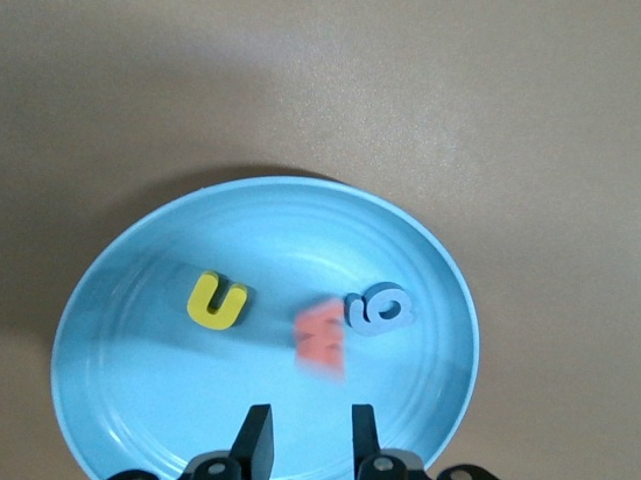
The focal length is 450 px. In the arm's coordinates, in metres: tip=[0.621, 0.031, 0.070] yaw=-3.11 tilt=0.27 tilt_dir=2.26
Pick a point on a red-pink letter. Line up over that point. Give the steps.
Red-pink letter: at (321, 336)
Spot straight below the gripper: (296, 339)
Error right in the image ≈ 0.012 m
Error up in the image ≈ 0.001 m
Image right, in the arm's axes = (cos(yaw), sin(yaw)) = (cos(-3.11), sin(-3.11)) = (-1.000, -0.032)
Image up, in the arm's axes = (-sin(yaw), cos(yaw)) = (0.032, -1.000)
Move = error right · image right + error up · image up = 0.012 · (-1.000, -0.032) + 0.001 · (0.032, -1.000) = (-0.012, -0.001) m
Goal = tip + move = (0.621, 0.031) + (-0.012, -0.001) = (0.609, 0.030) m
Distance to move = √((-0.012)² + (-0.001)²) = 0.012 m
Lined up to begin with (within 0.02 m)? 0.012 < 0.02, so yes
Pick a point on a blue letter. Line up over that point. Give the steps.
Blue letter: at (379, 311)
Spot straight below the gripper: (296, 339)
Error right in the image ≈ 0.042 m
Error up in the image ≈ 0.012 m
Image right, in the arm's axes = (cos(yaw), sin(yaw)) = (cos(-3.11), sin(-3.11)) = (-1.000, -0.032)
Image up, in the arm's axes = (-sin(yaw), cos(yaw)) = (0.032, -1.000)
Move = error right · image right + error up · image up = 0.042 · (-1.000, -0.032) + 0.012 · (0.032, -1.000) = (-0.042, -0.013) m
Goal = tip + move = (0.621, 0.031) + (-0.042, -0.013) = (0.579, 0.018) m
Distance to move = √((-0.042)² + (-0.013)²) = 0.044 m
Lined up to begin with (within 0.02 m)? 0.044 ≥ 0.02, so no
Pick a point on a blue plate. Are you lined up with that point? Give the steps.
Blue plate: at (107, 367)
Spot straight below the gripper: (296, 339)
Error right in the image ≈ -0.087 m
Error up in the image ≈ -0.002 m
Image right, in the arm's axes = (cos(yaw), sin(yaw)) = (cos(-3.11), sin(-3.11)) = (-1.000, -0.032)
Image up, in the arm's axes = (-sin(yaw), cos(yaw)) = (0.032, -1.000)
Move = error right · image right + error up · image up = -0.087 · (-1.000, -0.032) + (-0.002) · (0.032, -1.000) = (0.087, 0.005) m
Goal = tip + move = (0.621, 0.031) + (0.087, 0.005) = (0.708, 0.036) m
Distance to move = √(0.087² + 0.005²) = 0.087 m
Lined up (within 0.02 m)? 0.087 ≥ 0.02, so no
